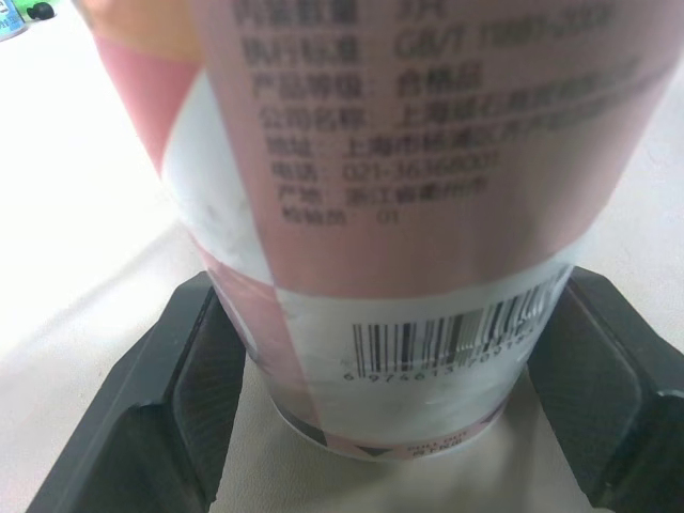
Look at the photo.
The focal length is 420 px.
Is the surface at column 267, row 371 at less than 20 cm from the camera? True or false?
True
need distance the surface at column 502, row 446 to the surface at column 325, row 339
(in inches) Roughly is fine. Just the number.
2
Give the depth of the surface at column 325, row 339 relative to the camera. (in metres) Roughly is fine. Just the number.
0.05
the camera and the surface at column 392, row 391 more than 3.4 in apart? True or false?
False
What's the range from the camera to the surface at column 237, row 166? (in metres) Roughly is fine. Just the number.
0.04
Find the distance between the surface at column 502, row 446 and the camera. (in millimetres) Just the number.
84
